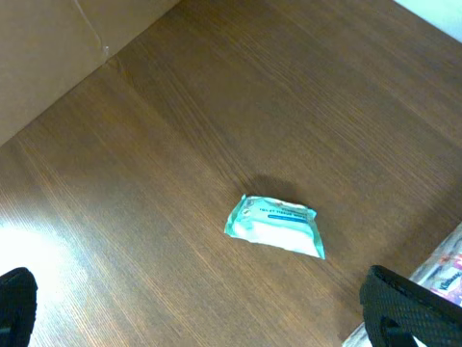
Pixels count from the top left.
<question>Estimate the straight-line distance from the gripper tips to the teal wipes packet.
(A) 304 mm
(B) 1012 mm
(C) 555 mm
(D) 167 mm</question>
<answer>A</answer>
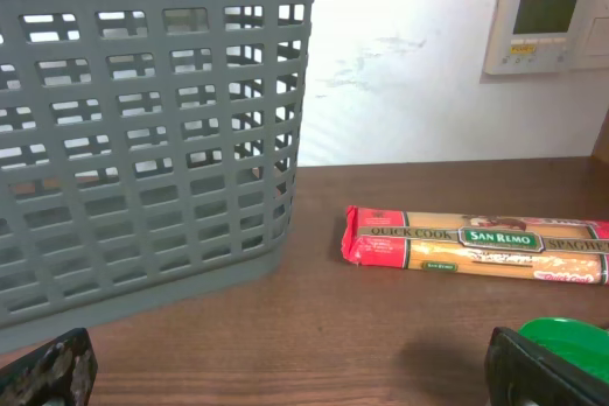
<question>Estimate the straight-line distance from the gripper tips to the red San Remo spaghetti packet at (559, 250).
(A) 524 mm
(B) 374 mm
(C) 735 mm</question>
<answer>B</answer>
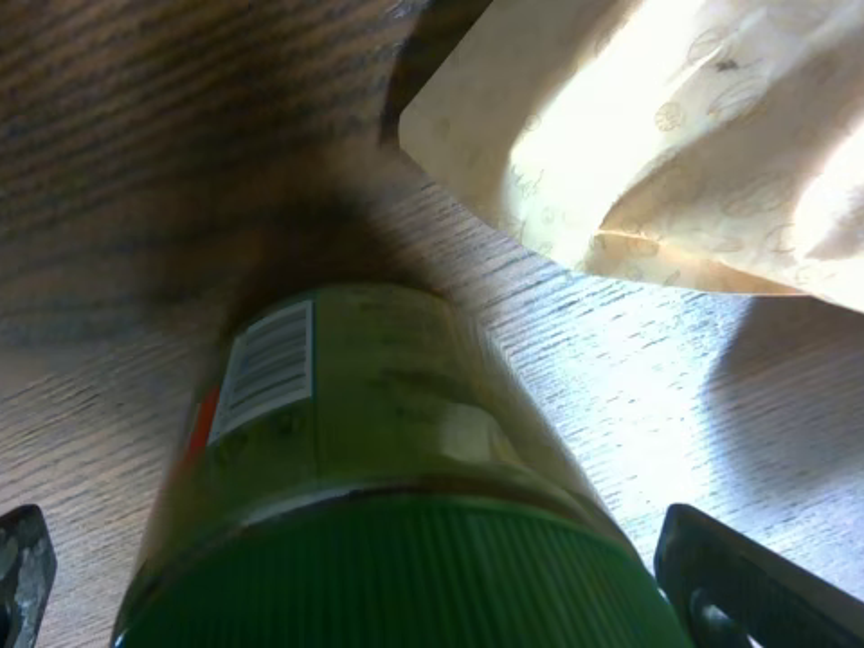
<question>Estimate the straight-line distance from the gripper tips to the green-lidded jar.
(A) 44 mm
(B) 80 mm</question>
<answer>A</answer>
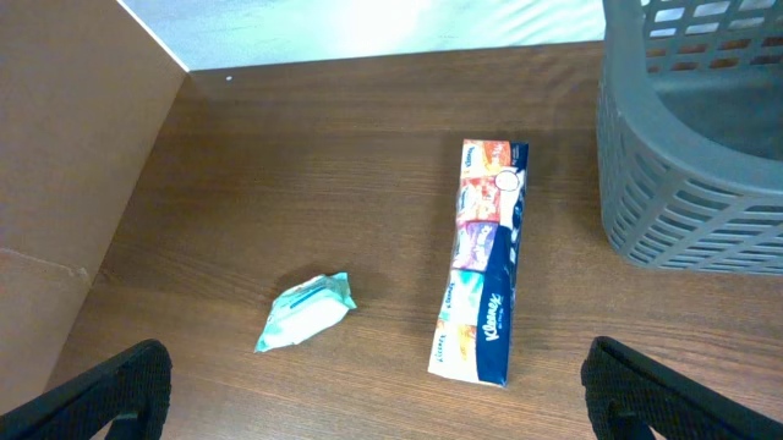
<question>Estimate the straight-line distance from the gripper tips to the teal wipes packet.
(A) 371 mm
(B) 586 mm
(C) 927 mm
(D) 1466 mm</question>
<answer>A</answer>
